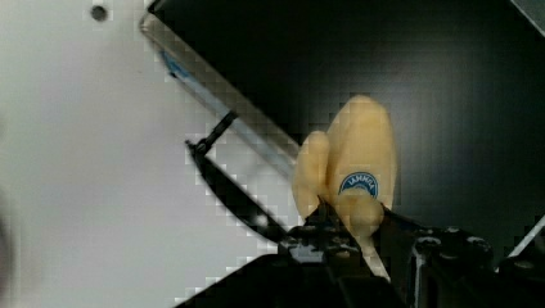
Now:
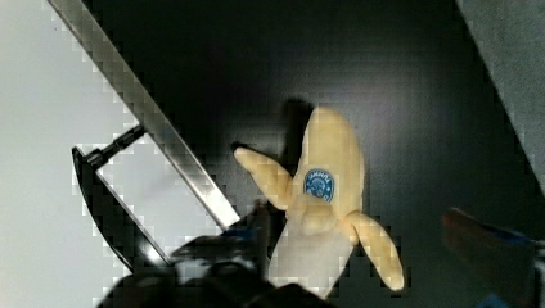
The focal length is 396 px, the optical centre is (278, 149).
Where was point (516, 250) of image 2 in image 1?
on the gripper
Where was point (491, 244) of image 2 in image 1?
on the gripper
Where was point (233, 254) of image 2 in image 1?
on the gripper
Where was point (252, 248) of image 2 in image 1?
on the gripper
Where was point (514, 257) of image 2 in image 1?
on the gripper
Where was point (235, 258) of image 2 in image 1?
on the gripper
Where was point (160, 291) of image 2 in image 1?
on the gripper
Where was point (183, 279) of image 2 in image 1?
on the gripper
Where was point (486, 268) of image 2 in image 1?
on the gripper
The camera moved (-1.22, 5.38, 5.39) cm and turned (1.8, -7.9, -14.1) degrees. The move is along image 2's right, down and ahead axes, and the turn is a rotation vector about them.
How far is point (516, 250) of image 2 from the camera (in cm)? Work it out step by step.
Match in image 1: it moves with the camera, so can't triangulate
Depth by eye ≈ 12.3 cm
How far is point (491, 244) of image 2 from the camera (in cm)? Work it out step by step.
Match in image 1: it moves with the camera, so can't triangulate
Depth by eye ≈ 13.6 cm
